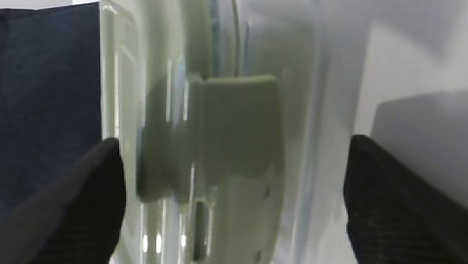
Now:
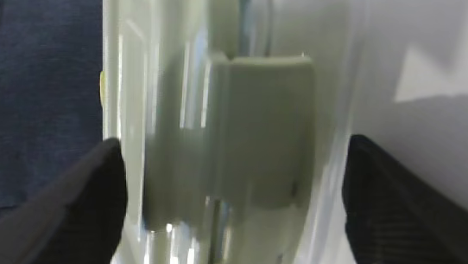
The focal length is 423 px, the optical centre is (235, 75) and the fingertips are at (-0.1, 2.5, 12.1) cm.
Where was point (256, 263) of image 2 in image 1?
[238, 259]
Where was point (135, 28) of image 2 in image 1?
[127, 53]
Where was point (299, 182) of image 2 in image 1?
[271, 184]
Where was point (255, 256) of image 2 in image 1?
[236, 253]
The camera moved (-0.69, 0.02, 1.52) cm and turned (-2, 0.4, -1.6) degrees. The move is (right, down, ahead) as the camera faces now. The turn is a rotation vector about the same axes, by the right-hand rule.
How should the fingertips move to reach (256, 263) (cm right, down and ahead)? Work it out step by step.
In image 1: (238, 259)
Lens distortion: small
Without the rotation = (238, 259) rotated by (2, -0.4, 1.6) degrees = (230, 242)
Parallax in x = 230 - 256 = -26 px
Pixels from centre = 230 - 235 = -5 px
Depth = (focal length * move right - pixels from centre * move ahead) / parallax = (423 * (-0.69) - (-5) * 1.52) / (-26) = (-291.87 - (-7.6)) / (-26) = -284.27 / (-26) = 10.9 cm
Right of the camera = (x - centre x) * depth / focal length = (256 - 235) * 10.9 / 423 = 0.5 cm
Down from the camera = (y - centre y) * depth / focal length = (263 - 75) * 10.9 / 423 = 4.8 cm
From the fingertips = (right, down, depth) - fingertips = (0.5, 4.8, 10.9) - (-0.1, 2.5, 12.1) = (0.6, 2.3, -1.2) cm
Between the fingers? maybe
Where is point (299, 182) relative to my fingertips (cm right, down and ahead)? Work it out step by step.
In image 1: (271, 184)
Lens distortion: small
Without the rotation = (271, 184) rotated by (2, -0.4, 1.6) degrees = (265, 169)
Parallax in x = 265 - 299 = -34 px
Pixels from centre = 265 - 235 = 30 px
Depth = (focal length * move right - pixels from centre * move ahead) / parallax = (423 * (-0.69) - 30 * 1.52) / (-34) = (-291.87 - 45.6) / (-34) = -337.47 / (-34) = 9.9 cm
Right of the camera = (x - centre x) * depth / focal length = (299 - 235) * 9.9 / 423 = 1.5 cm
Down from the camera = (y - centre y) * depth / focal length = (182 - 75) * 9.9 / 423 = 2.5 cm
From the fingertips = (right, down, depth) - fingertips = (1.5, 2.5, 9.9) - (-0.1, 2.5, 12.1) = (1.6, 0.0, -2.2) cm
Between the fingers? yes
